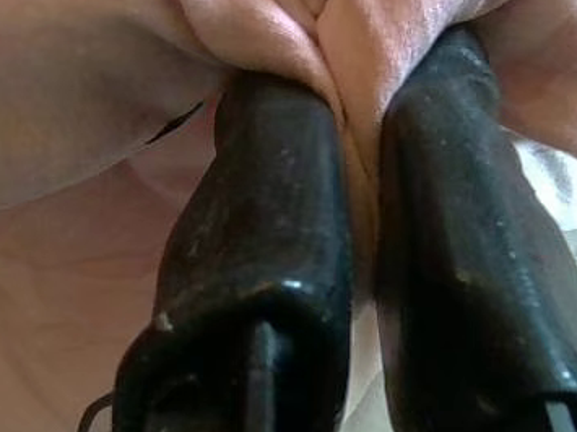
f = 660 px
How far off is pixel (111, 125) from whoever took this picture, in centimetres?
about 10.1 centimetres

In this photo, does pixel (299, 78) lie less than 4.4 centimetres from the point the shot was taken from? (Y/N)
N

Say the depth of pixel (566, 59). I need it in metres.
about 0.097 metres

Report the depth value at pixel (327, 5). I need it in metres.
about 0.073 metres

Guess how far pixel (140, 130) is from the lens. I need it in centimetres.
about 10.3 centimetres

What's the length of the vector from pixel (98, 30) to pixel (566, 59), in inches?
about 2.8 inches

